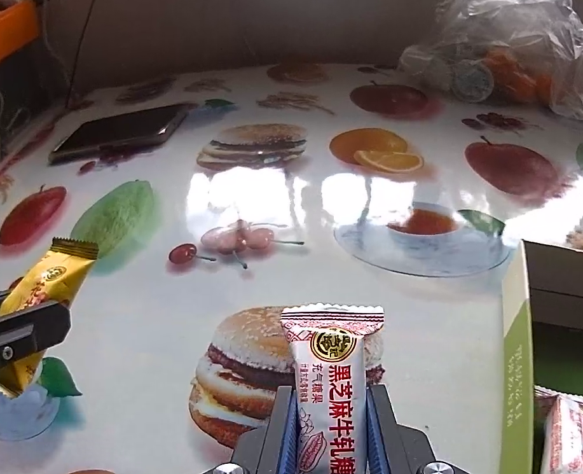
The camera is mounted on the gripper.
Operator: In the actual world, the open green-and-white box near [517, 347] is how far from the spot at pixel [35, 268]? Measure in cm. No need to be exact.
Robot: 22 cm
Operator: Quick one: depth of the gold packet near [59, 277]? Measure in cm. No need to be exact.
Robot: 15 cm
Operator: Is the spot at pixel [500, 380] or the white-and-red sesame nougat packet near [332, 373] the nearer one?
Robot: the white-and-red sesame nougat packet near [332, 373]
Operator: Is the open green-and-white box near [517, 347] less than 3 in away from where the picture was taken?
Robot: no
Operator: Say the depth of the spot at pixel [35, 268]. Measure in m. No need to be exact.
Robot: 0.15 m
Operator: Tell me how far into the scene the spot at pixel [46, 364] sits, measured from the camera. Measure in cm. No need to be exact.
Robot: 20 cm
